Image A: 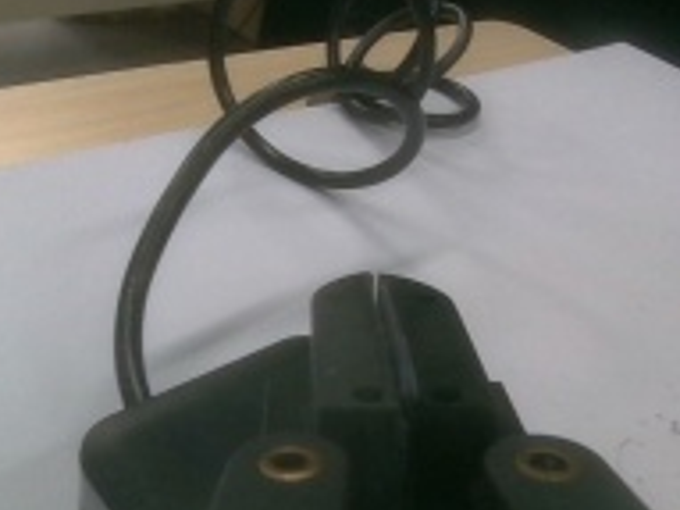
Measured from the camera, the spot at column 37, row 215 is 0.26 m away.
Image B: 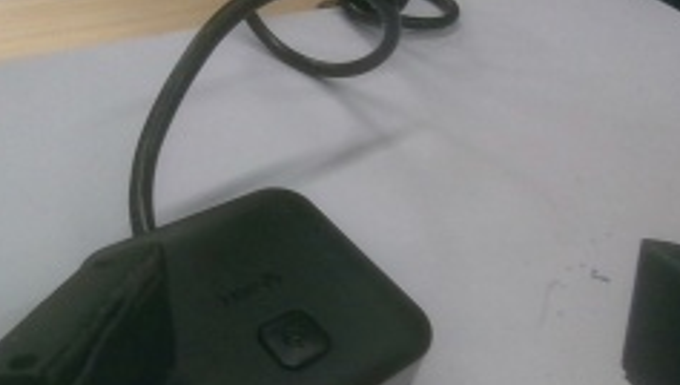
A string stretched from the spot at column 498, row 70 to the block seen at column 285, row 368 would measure 0.28 m.
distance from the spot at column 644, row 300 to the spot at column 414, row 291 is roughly 0.13 m
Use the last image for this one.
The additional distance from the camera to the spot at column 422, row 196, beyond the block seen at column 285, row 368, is 0.14 m.
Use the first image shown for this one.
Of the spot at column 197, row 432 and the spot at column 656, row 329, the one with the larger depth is the spot at column 656, row 329.
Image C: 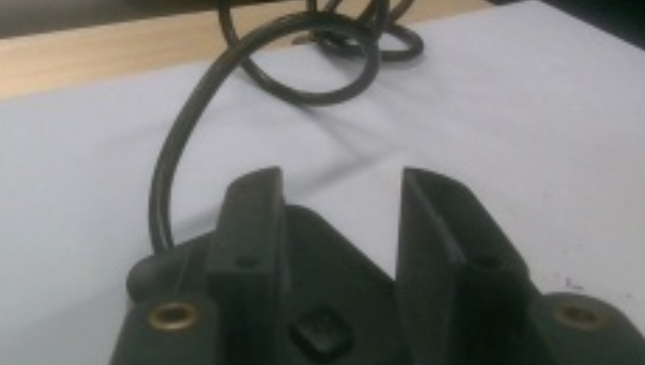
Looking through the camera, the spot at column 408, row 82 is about 0.38 m away.
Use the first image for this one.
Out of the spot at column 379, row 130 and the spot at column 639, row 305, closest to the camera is the spot at column 639, row 305.
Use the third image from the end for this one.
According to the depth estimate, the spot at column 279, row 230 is 0.29 m from the camera.
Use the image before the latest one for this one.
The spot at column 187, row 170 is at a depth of 0.24 m.
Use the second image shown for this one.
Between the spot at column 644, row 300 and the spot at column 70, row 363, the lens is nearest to the spot at column 70, row 363.
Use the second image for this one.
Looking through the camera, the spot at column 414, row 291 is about 0.22 m away.
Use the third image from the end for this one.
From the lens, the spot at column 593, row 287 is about 0.30 m away.
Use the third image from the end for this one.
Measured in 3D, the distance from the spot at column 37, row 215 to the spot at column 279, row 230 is 0.09 m.
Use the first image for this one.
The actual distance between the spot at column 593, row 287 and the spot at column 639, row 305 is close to 0.02 m.
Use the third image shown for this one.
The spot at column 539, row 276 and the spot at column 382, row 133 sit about 0.11 m from each other.
